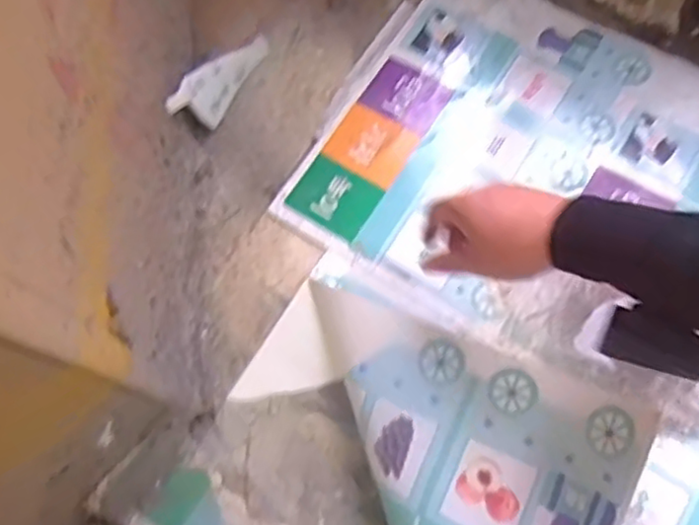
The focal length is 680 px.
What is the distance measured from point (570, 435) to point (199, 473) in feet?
1.066

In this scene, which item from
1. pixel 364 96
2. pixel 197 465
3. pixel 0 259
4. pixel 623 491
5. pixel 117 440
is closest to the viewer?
pixel 0 259

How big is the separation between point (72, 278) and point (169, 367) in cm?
15.4

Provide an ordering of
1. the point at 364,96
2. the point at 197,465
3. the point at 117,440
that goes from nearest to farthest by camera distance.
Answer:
the point at 117,440
the point at 197,465
the point at 364,96

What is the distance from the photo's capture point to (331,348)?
2.067ft

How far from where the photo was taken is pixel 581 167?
26.68 inches

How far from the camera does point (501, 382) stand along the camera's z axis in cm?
54.9

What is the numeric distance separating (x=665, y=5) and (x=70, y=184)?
2.003 feet

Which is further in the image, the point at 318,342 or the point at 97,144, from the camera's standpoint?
the point at 318,342

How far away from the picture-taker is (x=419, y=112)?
706mm

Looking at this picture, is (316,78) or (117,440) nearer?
(117,440)

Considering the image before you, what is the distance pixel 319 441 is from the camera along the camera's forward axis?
24.74 inches

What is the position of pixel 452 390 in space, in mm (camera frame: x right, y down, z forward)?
(84, 104, 555)

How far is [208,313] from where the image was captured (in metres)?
0.648

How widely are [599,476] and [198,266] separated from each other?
39.7cm

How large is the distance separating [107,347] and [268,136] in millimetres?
322

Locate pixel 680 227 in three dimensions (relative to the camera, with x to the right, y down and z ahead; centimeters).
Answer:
(19.2, -2.0, 39.5)

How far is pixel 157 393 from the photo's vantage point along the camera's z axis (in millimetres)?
547

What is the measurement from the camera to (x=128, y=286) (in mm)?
525

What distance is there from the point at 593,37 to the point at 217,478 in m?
0.583

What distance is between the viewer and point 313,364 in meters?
0.631

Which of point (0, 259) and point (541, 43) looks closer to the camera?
point (0, 259)

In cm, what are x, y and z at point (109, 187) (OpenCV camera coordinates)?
(-18.3, -5.7, 51.7)
